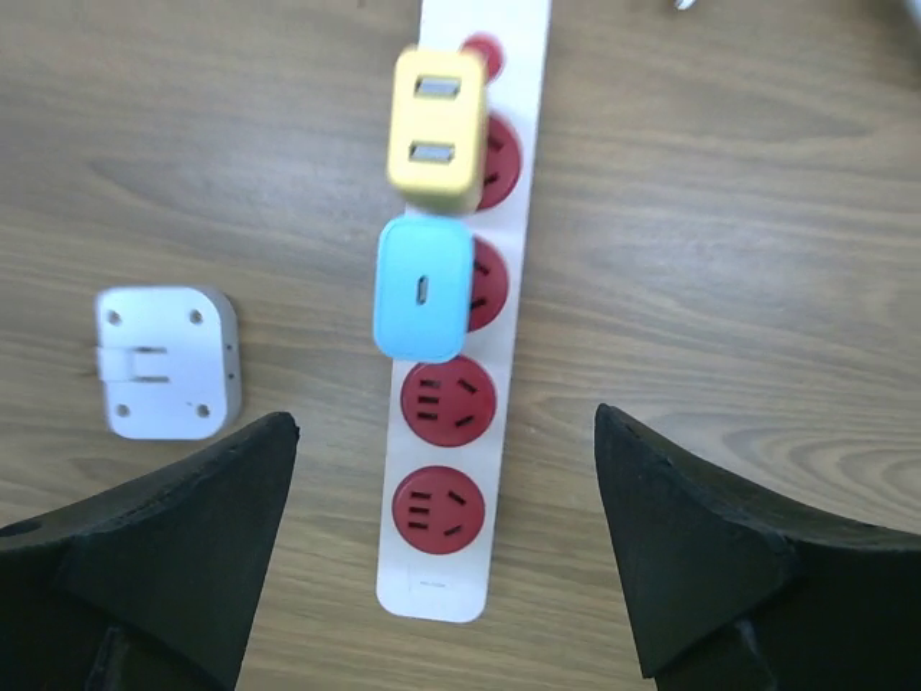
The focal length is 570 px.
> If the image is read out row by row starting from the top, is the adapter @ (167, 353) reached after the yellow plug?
Yes.
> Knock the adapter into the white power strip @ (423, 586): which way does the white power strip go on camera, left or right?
Right.
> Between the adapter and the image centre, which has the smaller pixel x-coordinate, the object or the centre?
The object.
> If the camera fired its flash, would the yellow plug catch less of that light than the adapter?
No.
